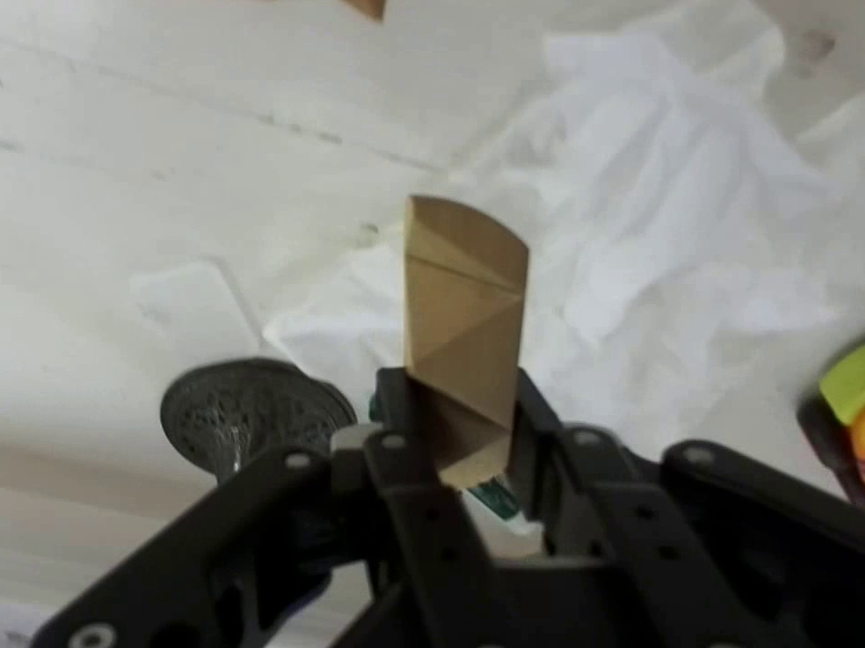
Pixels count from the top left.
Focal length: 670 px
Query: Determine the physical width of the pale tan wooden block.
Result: roughly 1.0 inches
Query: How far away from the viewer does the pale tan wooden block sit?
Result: roughly 5.8 inches
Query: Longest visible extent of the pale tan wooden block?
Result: roughly 2.5 inches
